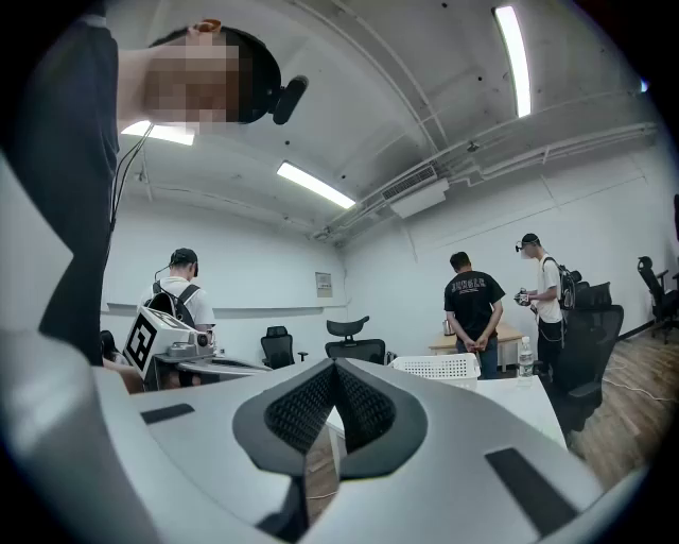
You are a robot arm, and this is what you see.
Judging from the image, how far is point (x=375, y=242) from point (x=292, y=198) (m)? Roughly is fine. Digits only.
1.98
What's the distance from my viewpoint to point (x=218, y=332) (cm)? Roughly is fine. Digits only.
202
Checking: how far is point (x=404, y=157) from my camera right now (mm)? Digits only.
2137
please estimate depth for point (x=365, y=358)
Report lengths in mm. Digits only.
1268
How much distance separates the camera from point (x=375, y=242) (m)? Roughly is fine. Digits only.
3.52
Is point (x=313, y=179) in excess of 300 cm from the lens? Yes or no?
No
